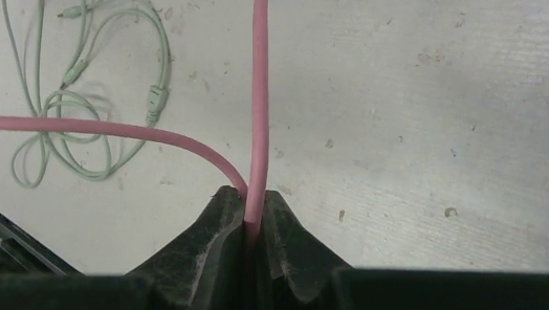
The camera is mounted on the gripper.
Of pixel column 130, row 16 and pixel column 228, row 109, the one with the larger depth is pixel column 130, row 16.
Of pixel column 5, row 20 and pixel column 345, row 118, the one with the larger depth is pixel column 5, row 20.
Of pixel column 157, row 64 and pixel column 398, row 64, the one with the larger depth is pixel column 157, row 64.
